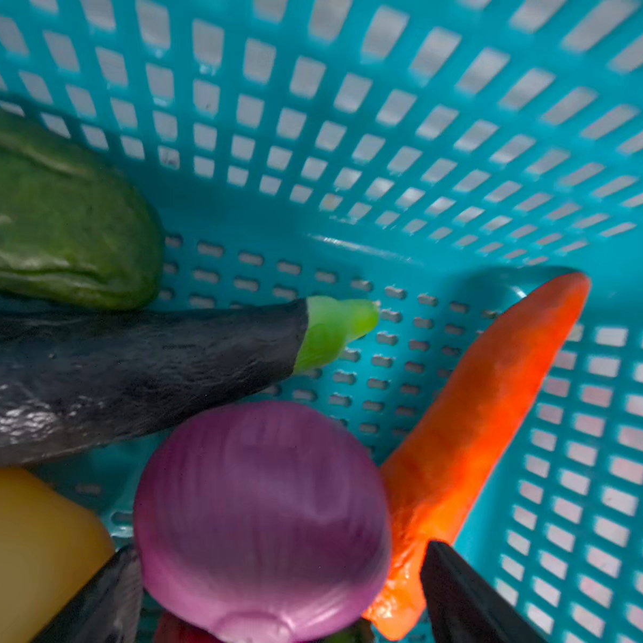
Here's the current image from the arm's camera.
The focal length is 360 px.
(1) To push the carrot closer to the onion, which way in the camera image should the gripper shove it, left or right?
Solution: left
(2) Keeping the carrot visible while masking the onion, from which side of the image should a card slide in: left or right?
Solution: left
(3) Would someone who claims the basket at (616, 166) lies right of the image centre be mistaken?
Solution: no
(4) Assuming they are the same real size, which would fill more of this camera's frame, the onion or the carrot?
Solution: the onion
